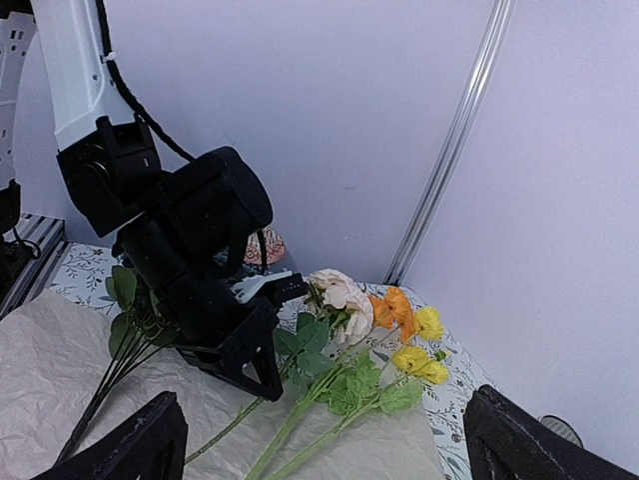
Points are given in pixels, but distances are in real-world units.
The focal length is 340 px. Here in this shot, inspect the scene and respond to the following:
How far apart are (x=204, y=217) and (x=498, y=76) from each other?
0.669m

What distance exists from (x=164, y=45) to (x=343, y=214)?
47.1 cm

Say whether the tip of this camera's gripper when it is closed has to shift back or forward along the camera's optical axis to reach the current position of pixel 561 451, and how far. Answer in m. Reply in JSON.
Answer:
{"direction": "back", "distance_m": 0.042}

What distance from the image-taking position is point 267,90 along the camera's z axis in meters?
0.541

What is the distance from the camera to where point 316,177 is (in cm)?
64.6

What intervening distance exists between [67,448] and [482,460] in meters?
0.309

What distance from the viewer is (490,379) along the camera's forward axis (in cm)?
52.2

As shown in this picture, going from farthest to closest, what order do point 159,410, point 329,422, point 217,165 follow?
point 329,422 → point 217,165 → point 159,410

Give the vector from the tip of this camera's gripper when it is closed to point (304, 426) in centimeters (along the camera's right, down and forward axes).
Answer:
(-2.0, 15.5, 24.3)

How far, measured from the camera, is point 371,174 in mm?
679

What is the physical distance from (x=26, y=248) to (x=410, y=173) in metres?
0.737

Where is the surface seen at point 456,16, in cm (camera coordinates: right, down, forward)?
(28.2, -46.0, 56.6)

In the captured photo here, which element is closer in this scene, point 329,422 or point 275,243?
point 329,422

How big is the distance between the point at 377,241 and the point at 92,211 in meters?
0.623

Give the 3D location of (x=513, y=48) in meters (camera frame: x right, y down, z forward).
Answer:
(0.402, -0.395, 0.557)

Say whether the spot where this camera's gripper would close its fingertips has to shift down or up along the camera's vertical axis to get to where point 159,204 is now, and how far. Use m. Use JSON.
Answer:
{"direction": "up", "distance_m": 0.077}

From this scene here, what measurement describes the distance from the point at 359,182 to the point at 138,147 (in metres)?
0.495

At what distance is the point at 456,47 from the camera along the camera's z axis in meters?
0.600

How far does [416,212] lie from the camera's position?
2.477ft

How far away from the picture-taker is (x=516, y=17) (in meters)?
0.543

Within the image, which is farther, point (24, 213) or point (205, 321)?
point (24, 213)

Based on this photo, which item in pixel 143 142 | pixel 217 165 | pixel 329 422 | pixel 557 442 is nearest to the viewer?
pixel 557 442

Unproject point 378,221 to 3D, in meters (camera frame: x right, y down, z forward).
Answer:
(0.126, -0.036, 0.738)

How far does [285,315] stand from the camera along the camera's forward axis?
1.671 ft

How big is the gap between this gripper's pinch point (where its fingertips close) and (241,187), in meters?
0.177

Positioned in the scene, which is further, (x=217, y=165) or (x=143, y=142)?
(x=143, y=142)

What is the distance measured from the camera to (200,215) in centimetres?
23.0
